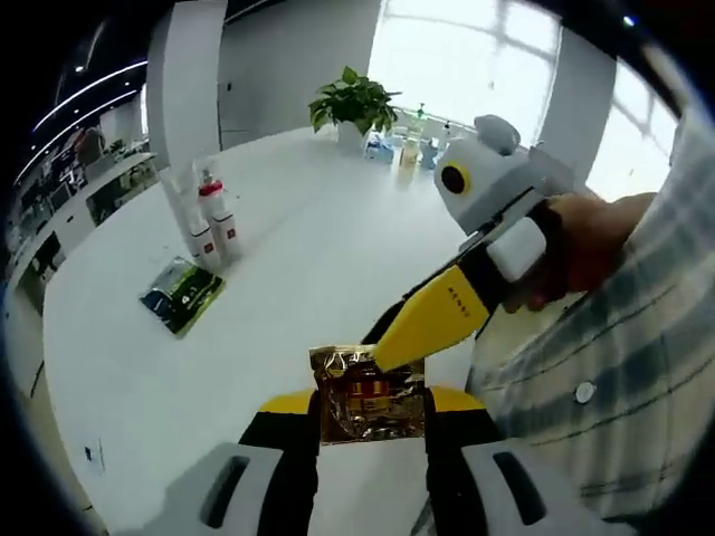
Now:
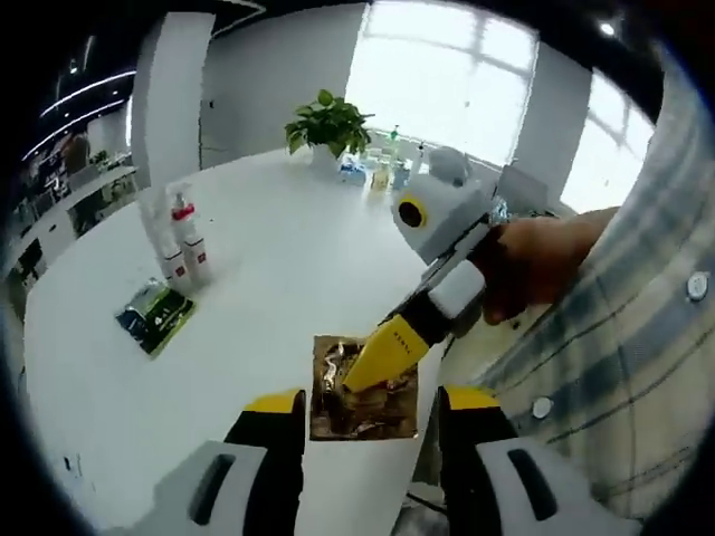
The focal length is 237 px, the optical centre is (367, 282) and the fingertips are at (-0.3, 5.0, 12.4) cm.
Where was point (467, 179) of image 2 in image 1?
[515, 147]
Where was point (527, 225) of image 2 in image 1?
[573, 198]
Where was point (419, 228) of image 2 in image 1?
[462, 195]
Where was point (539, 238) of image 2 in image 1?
[586, 212]
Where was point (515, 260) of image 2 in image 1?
[567, 231]
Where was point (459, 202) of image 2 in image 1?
[507, 170]
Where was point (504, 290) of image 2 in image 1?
[547, 272]
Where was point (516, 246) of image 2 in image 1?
[568, 216]
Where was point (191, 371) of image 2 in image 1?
[220, 349]
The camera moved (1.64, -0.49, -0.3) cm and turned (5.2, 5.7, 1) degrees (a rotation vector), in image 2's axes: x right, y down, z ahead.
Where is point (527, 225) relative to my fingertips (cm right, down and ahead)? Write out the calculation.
Match in image 1: (573, 198)
Lens distortion: too large to triangulate
Estimated depth ≈ 14.0 cm
Right of the camera ≈ 11.7 cm
Down from the camera ≈ -4.2 cm
From the fingertips = (right, down, depth) - fingertips = (11.7, -4.2, 14.0) - (-0.3, 5.0, 12.4) = (12.0, -9.2, 1.6) cm
If I closed now, would that point be between the fingertips? no
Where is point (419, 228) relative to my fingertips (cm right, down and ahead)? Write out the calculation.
Match in image 1: (462, 195)
Lens distortion: too large to triangulate
Estimated depth ≈ 17.7 cm
Right of the camera ≈ 4.0 cm
Down from the camera ≈ -4.2 cm
From the fingertips = (right, down, depth) - fingertips = (4.0, -4.2, 17.7) - (-0.3, 5.0, 12.4) = (4.3, -9.2, 5.3) cm
If I closed now, would that point be between the fingertips? no
